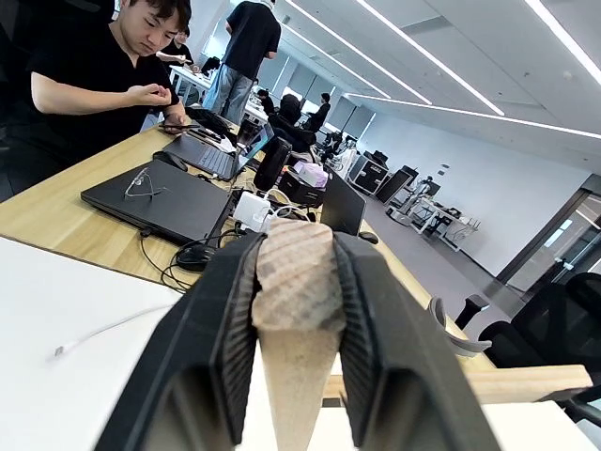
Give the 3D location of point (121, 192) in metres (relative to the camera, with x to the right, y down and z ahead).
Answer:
(-0.372, -0.084, 0.602)

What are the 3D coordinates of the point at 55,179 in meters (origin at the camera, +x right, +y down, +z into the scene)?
(-0.485, -0.104, 0.569)

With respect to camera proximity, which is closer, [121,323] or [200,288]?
[200,288]

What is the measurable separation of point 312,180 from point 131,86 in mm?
773

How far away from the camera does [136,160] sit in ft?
2.780

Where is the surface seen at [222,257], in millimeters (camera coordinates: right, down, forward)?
(-20, 7, 74)

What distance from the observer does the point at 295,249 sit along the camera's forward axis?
0.281 feet

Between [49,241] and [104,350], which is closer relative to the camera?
[104,350]

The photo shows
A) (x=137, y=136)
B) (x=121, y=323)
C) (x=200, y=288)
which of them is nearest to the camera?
(x=200, y=288)

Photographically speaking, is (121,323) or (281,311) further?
(121,323)

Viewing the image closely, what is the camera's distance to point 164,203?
2.121ft

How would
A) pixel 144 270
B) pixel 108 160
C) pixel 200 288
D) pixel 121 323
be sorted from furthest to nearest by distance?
1. pixel 108 160
2. pixel 144 270
3. pixel 121 323
4. pixel 200 288

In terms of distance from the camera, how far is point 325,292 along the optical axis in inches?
3.00

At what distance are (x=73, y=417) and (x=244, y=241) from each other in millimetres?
335

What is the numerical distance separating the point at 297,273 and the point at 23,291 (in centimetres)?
45.3

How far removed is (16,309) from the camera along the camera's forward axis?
33.7cm

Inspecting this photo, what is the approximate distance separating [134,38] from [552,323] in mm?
2005

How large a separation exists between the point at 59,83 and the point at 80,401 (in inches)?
39.23

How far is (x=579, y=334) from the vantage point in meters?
1.180

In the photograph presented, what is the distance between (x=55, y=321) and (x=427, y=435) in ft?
1.458

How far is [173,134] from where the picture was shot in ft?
3.936

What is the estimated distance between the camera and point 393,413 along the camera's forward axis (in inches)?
2.19

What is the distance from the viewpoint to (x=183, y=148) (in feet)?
3.528
